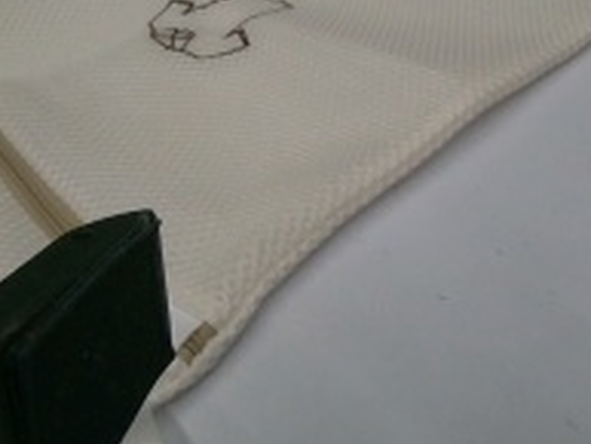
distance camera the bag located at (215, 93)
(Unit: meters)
about 0.288 metres

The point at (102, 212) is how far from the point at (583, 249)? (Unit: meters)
about 0.164 metres

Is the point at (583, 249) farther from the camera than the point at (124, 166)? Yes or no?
no

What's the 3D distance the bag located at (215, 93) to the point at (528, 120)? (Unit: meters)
about 0.130 metres

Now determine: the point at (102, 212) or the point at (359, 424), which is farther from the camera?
the point at (102, 212)

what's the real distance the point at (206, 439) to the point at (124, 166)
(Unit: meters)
about 0.118 metres

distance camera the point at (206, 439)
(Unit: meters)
about 0.183 metres

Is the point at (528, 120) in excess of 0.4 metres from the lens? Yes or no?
no

